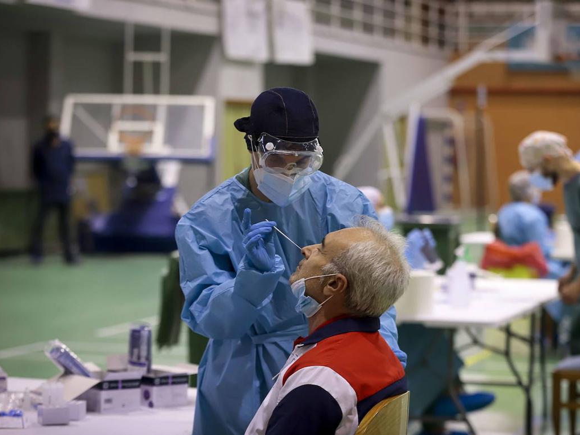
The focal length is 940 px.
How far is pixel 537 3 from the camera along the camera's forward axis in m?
17.2

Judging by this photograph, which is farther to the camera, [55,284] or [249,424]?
[55,284]

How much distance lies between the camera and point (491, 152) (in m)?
22.1

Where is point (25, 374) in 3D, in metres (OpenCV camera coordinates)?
(-1.69, 1.00, 6.02)

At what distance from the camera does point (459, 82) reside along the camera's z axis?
2218cm

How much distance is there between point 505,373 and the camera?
633cm

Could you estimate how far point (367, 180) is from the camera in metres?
20.2

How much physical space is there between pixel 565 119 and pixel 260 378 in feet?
66.9

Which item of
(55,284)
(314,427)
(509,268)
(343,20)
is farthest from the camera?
(343,20)

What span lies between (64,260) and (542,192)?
1188 cm

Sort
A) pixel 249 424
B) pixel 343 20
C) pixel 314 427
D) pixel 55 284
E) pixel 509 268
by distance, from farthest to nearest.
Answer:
1. pixel 343 20
2. pixel 55 284
3. pixel 509 268
4. pixel 249 424
5. pixel 314 427

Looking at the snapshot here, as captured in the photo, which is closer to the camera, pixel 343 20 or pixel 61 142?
pixel 61 142

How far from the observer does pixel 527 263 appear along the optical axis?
619 cm

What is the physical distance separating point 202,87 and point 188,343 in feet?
35.3

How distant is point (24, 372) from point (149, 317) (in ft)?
6.95

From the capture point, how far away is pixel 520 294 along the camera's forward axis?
4.92m

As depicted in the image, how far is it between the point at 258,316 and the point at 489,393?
295 cm

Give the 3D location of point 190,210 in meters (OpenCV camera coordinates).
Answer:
(-0.25, -0.02, 2.37)

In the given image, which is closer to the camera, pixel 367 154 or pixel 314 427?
pixel 314 427

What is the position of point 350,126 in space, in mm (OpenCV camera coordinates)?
(1339, -1990, 20519)

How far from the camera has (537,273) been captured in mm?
6205

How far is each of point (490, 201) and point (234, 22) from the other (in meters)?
9.60

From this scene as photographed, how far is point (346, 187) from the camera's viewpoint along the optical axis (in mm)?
2509
